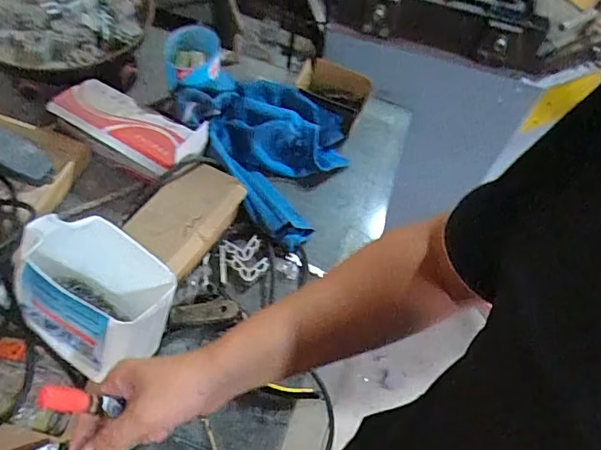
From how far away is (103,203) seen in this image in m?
0.79

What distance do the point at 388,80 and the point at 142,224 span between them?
1.821ft

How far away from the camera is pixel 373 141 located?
97.8 centimetres

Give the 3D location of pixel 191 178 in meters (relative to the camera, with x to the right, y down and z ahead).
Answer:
(-0.172, -0.073, 0.757)

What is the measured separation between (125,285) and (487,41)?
809 millimetres

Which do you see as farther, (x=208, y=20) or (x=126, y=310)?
(x=208, y=20)

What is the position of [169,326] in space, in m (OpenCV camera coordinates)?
(-0.191, 0.148, 0.697)

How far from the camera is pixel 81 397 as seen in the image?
39.1 cm

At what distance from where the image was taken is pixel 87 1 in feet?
2.91

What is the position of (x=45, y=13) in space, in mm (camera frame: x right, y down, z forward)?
(-483, -401, 896)

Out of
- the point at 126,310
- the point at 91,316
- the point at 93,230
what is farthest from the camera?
the point at 126,310

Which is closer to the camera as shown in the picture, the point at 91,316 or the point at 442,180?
the point at 91,316

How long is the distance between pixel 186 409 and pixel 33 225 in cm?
35.8

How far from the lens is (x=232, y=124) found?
0.86m

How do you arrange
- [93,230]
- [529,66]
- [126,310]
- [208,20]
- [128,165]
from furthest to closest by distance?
[208,20] > [529,66] > [128,165] > [126,310] > [93,230]

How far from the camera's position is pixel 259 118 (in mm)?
865

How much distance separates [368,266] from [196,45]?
661 mm

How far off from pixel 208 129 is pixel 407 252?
19.16 inches

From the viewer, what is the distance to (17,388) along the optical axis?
60.4 centimetres

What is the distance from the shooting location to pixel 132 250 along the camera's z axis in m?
0.63

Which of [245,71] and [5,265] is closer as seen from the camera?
[5,265]

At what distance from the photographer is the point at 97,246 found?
635 mm

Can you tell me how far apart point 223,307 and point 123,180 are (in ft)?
1.01
